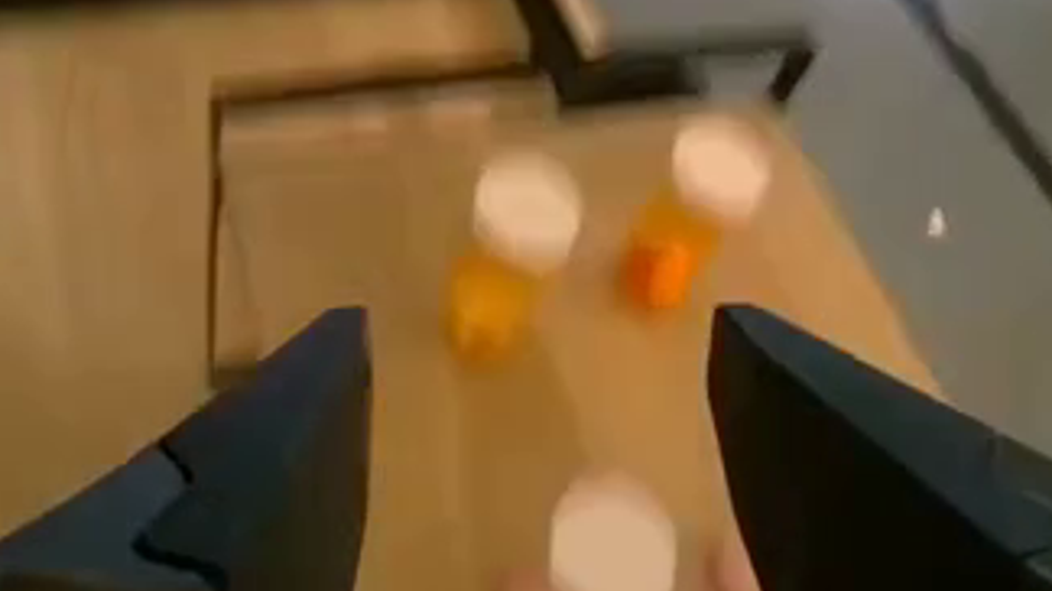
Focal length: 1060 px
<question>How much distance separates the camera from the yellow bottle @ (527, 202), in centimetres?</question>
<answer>26 centimetres.</answer>
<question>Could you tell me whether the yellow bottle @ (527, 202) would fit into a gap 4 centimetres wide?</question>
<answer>Yes.</answer>
